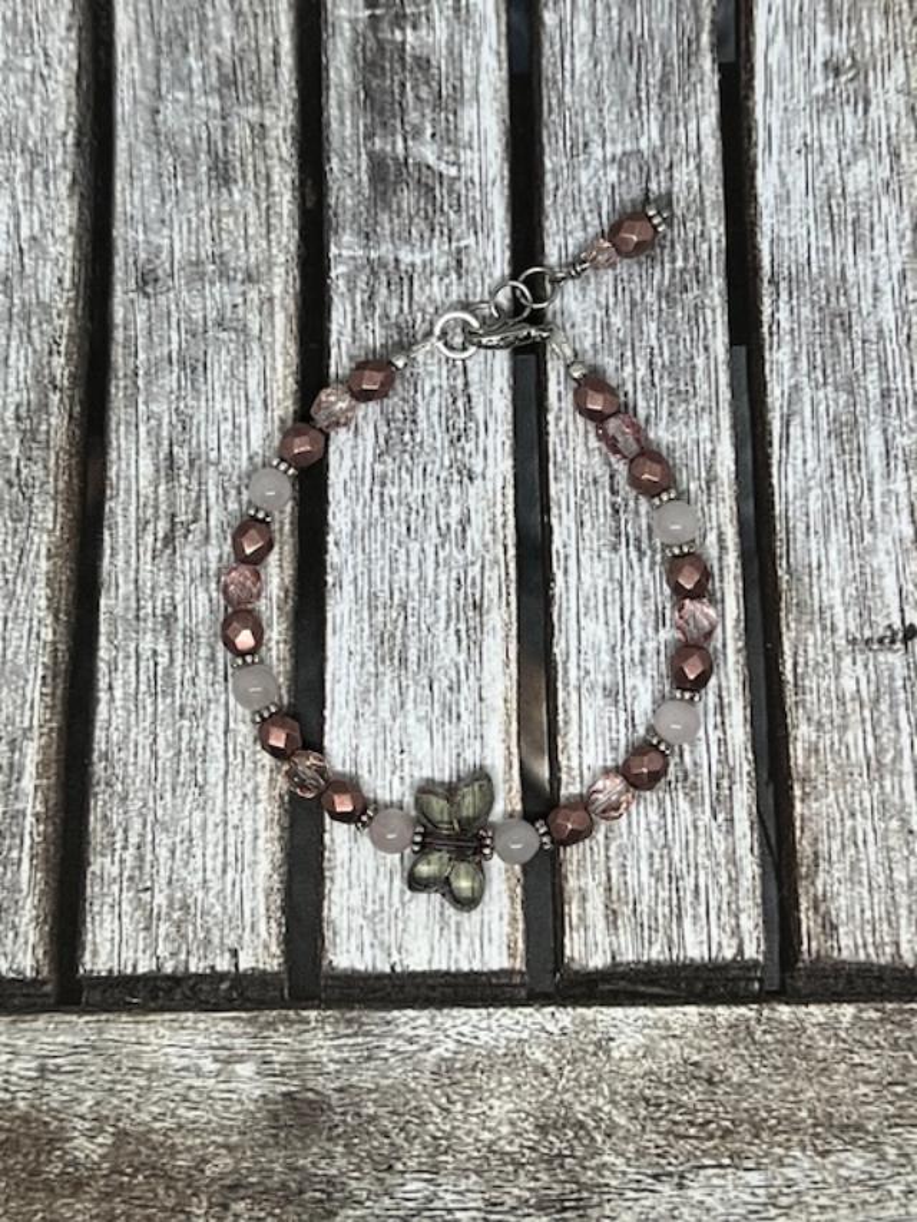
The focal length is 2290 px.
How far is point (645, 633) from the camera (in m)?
0.328
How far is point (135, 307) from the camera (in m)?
0.341
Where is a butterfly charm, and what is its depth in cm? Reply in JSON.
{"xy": [453, 840], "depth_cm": 31.7}
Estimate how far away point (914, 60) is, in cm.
34.5
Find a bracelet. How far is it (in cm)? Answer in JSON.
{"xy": [674, 523], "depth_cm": 32.7}
